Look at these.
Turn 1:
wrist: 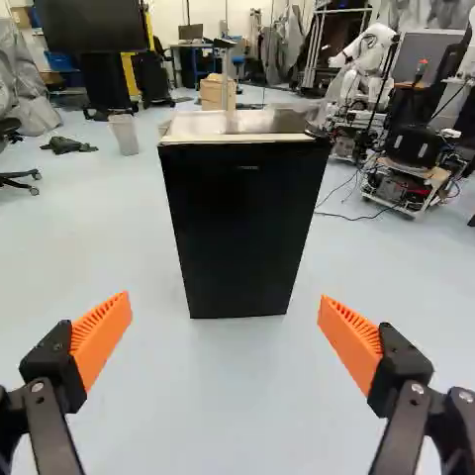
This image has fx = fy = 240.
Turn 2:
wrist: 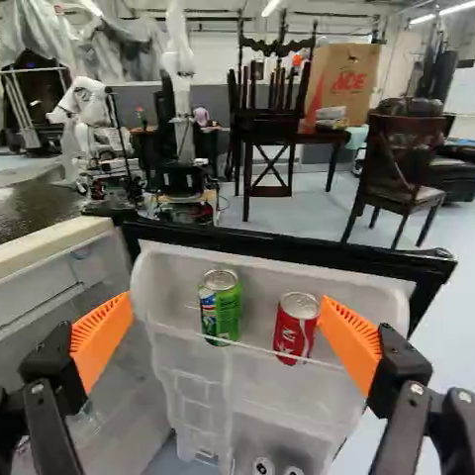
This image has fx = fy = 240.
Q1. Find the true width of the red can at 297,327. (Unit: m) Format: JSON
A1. {"estimate_m": 0.05}

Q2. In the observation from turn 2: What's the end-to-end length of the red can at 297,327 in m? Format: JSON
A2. {"estimate_m": 0.11}

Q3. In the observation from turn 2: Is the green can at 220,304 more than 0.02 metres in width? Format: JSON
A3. {"estimate": true}

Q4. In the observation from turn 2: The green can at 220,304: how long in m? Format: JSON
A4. {"estimate_m": 0.10}

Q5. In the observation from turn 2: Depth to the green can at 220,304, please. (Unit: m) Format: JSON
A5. {"estimate_m": 0.33}

